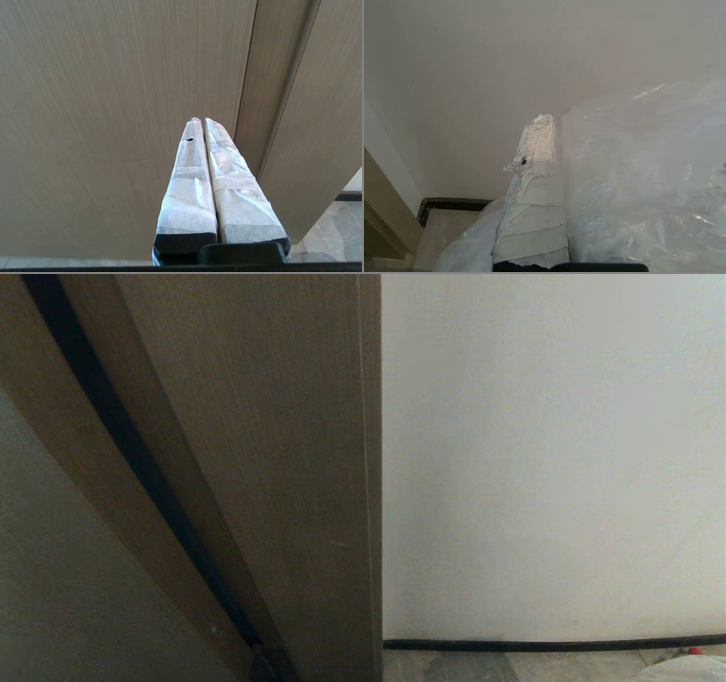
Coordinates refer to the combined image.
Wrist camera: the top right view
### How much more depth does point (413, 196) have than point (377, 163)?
approx. 6.6 in

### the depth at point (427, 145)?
approx. 25.3 in

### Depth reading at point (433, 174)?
approx. 28.5 in

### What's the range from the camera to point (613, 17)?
approx. 16.7 in

